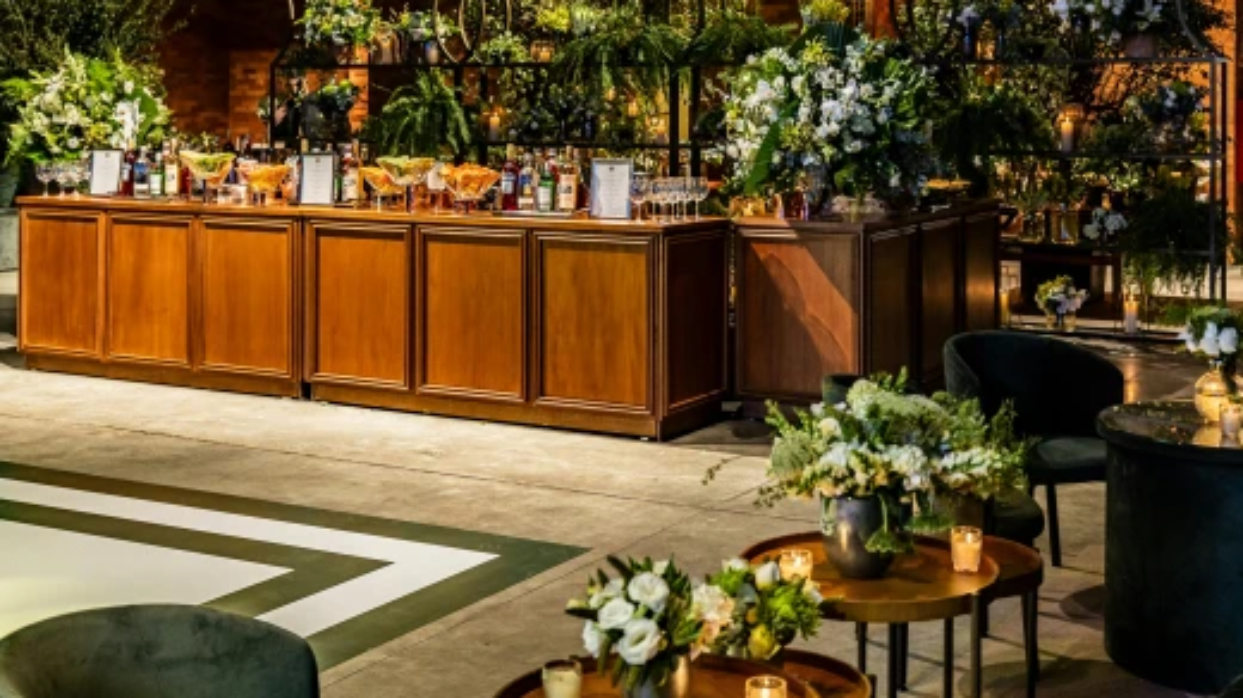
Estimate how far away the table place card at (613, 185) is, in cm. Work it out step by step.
Opposite edges: (611, 158), (611, 219)
Real size ≈ 25.2 cm
Apparent size = 219 - 158 = 61 px
Focal length ≈ 1760 px
Depth = focal length · real size / apparent size = 1760 · 25.2 / 61 = 727.1 cm
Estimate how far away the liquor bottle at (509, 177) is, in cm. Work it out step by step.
Opposite edges: (511, 151), (510, 211)
Real size ≈ 26.5 cm
Apparent size = √((511 - 510)² + (211 - 151)²) = 60 px
Depth = focal length · real size / apparent size = 1760 · 26.5 / 60 = 777.3 cm
